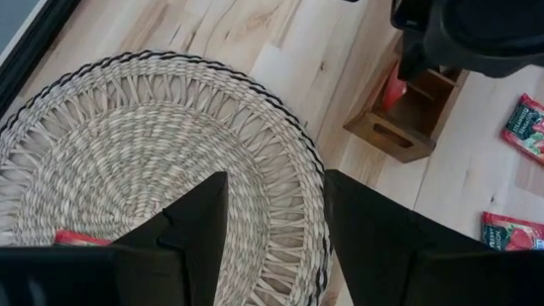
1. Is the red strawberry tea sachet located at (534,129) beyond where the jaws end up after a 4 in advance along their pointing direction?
yes
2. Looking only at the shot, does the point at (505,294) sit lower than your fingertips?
yes
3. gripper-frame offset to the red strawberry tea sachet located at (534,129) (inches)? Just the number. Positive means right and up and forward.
(12.0, -2.5, 9.2)
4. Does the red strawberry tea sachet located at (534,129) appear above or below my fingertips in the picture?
above
